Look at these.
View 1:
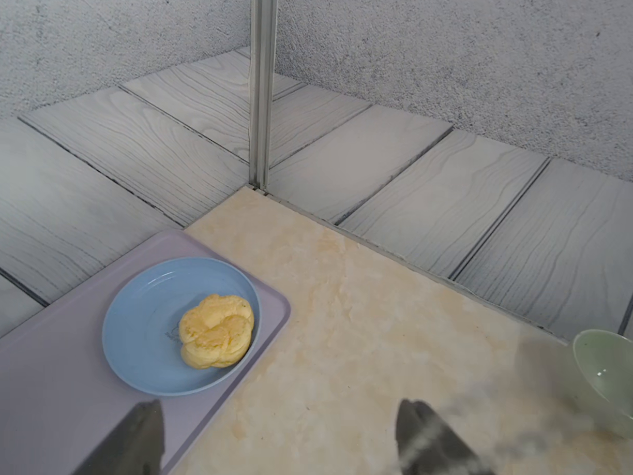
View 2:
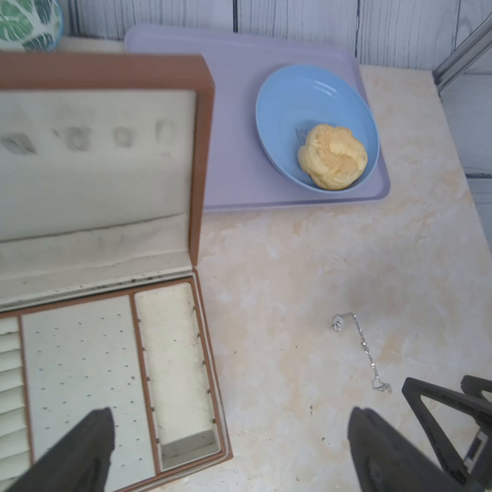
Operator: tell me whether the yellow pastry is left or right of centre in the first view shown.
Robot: left
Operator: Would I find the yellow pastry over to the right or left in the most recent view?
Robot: right
